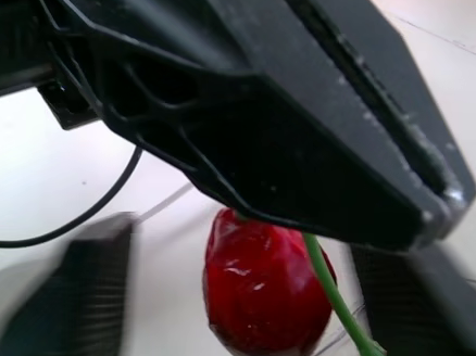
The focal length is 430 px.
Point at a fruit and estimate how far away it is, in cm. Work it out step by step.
Position in the image: (266, 303)
Opposite edges: (203, 275), (329, 316)
Apparent size = sqrt((329 - 203)^2 + (316 - 275)^2) = 133 px
Actual size: about 2.4 cm
Depth = focal length * actual size / apparent size = 430 * 2.4 / 133 = 7.8 cm
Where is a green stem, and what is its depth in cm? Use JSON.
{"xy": [372, 355], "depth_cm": 7.7}
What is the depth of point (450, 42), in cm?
32.0
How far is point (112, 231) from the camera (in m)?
0.09
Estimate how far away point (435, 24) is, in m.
0.34
